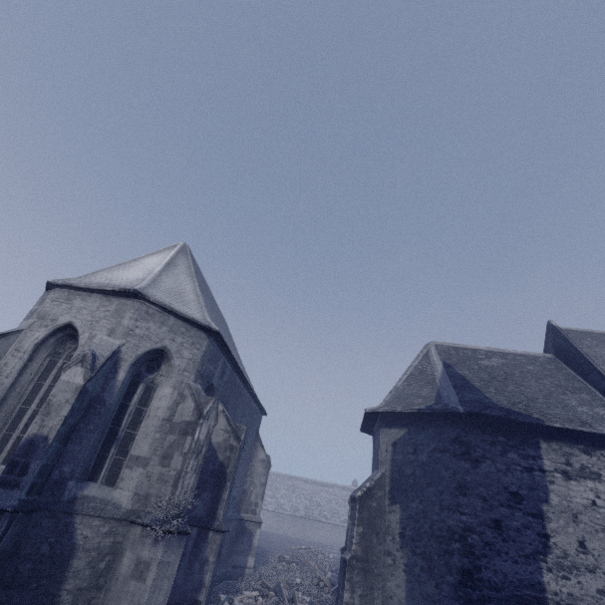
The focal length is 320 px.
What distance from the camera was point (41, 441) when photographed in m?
6.37

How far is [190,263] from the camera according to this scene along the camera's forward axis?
530 inches

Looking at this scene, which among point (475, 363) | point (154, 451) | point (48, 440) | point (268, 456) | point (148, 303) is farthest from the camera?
point (268, 456)

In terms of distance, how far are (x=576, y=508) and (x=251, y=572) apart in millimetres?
13771

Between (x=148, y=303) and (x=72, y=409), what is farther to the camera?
(x=148, y=303)

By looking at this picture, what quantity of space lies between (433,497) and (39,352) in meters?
13.0

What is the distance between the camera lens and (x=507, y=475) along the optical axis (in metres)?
10.6

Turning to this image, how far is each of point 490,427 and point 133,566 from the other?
37.2 ft

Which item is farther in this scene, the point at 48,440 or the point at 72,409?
the point at 72,409

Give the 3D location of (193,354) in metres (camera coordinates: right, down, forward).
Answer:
(-3.47, 1.66, 10.13)

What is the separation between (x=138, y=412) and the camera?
29.4 ft

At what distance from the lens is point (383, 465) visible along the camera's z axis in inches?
502

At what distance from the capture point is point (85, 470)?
25.2ft

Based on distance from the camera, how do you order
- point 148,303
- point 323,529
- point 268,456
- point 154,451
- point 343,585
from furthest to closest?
point 323,529 > point 268,456 > point 343,585 > point 148,303 > point 154,451

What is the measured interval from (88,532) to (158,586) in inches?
77.0

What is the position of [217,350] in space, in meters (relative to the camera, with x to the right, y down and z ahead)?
(-3.07, 1.74, 11.49)

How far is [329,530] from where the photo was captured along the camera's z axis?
2051 inches

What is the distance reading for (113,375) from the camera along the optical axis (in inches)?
329

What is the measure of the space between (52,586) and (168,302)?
6.88 meters

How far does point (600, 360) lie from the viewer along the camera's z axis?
1412cm

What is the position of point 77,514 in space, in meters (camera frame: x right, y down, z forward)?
(-4.97, 4.68, 7.05)

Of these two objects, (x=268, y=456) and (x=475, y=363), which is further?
(x=268, y=456)

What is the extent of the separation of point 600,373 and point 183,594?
16.8m
